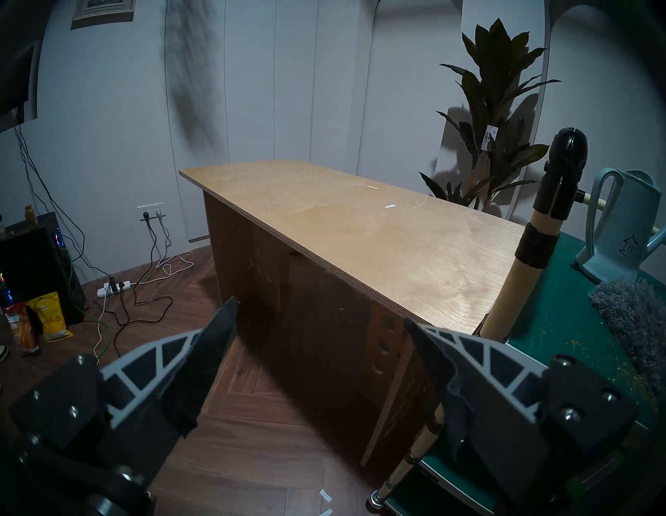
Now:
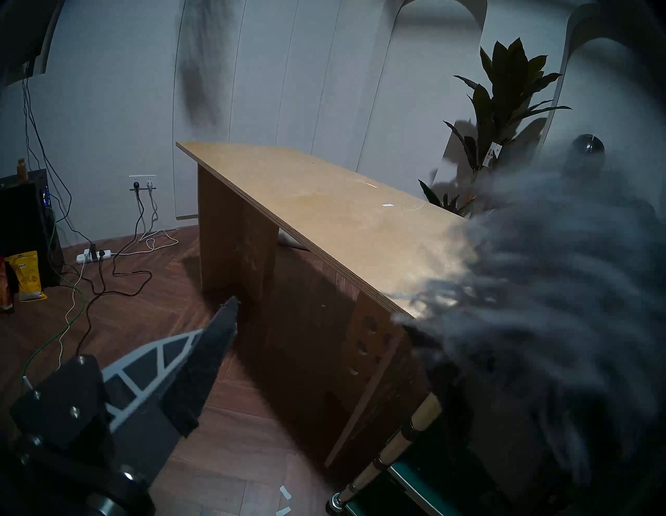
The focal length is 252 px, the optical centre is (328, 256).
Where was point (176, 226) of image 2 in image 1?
[189, 249]
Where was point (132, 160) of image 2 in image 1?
[139, 191]
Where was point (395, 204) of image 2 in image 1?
[397, 204]
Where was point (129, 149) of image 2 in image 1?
[134, 181]
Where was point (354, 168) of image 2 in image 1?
[354, 169]
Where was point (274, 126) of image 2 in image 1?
[271, 139]
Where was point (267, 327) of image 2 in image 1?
[289, 337]
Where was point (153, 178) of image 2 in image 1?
[161, 206]
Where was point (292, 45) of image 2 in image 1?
[277, 57]
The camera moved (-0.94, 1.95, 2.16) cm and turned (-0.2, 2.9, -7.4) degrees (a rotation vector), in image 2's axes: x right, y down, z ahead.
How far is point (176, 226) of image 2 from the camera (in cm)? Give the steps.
In image 1: (189, 249)
Lens distortion: small
Without the rotation = (189, 249) rotated by (0.2, -2.9, 7.4) degrees = (174, 229)
Shift in y = 229 − 226 = 3 px, too small to triangulate
Depth by eye ≈ 190.7 cm
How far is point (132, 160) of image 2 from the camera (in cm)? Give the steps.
In image 1: (139, 191)
Lens distortion: too large to triangulate
Depth by eye ≈ 146.5 cm
